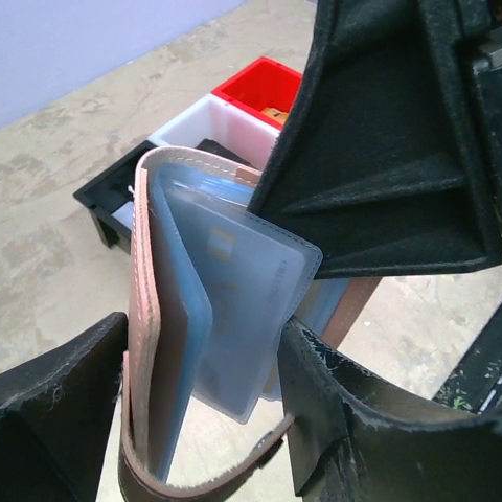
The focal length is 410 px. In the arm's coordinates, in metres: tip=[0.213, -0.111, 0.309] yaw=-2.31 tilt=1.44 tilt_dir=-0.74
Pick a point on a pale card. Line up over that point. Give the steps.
Pale card: pixel (223, 250)
Where the gripper would land: (203, 322)
Error right in the picture ~ 0.008 m
Error up in the picture ~ 0.010 m
Picture right, in the arm's axes = (cos(yaw), sin(yaw)) = (cos(-2.31), sin(-2.31)) = (-0.674, -0.739)
Picture up, in the arm's axes = (-sin(yaw), cos(yaw)) = (0.739, -0.674)
Move = error right * picture right + error up * picture up = 0.008 * (-0.674, -0.739) + 0.010 * (0.739, -0.674) = (0.002, -0.013) m
Target = tip + move = (0.213, -0.111) + (0.002, -0.013) = (0.215, -0.124) m
Length of the move = sqrt(0.002**2 + (-0.013)**2) = 0.013 m
Lined up before moving (within 0.02 m)? 0.013 < 0.02, so yes
